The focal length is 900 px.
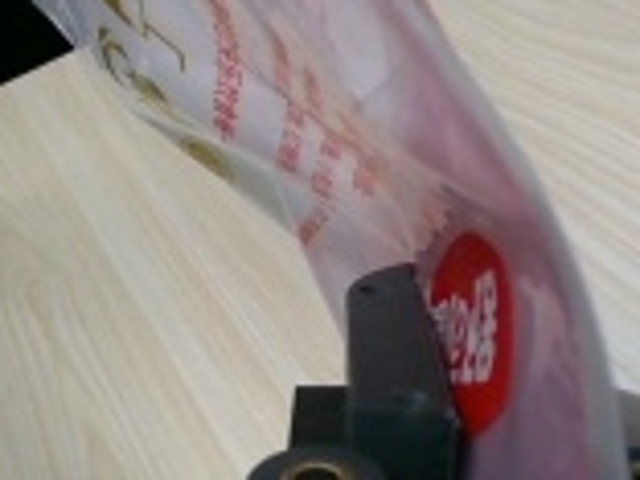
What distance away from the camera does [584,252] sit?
13.12 inches

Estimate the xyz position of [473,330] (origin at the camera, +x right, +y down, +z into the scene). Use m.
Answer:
(0.014, 0.008, 0.082)

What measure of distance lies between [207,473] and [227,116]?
174 millimetres

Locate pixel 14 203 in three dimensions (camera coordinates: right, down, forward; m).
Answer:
(-0.155, -0.018, 0.462)

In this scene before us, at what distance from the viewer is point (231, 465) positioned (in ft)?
0.989

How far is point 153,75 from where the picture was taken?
0.169m

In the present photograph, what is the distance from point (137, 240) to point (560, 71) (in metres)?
0.213

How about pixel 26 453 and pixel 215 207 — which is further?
pixel 215 207

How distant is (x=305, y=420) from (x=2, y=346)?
316mm

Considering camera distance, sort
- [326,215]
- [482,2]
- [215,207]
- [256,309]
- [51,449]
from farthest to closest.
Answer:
[482,2] > [215,207] > [256,309] > [51,449] > [326,215]

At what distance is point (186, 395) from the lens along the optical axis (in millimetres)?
331

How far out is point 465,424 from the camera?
0.264 ft

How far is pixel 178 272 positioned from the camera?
0.385m

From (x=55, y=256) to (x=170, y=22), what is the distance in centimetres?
29.0

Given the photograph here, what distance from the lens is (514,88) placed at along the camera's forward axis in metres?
0.424

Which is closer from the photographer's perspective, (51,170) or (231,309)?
(231,309)

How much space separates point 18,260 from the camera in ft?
1.386

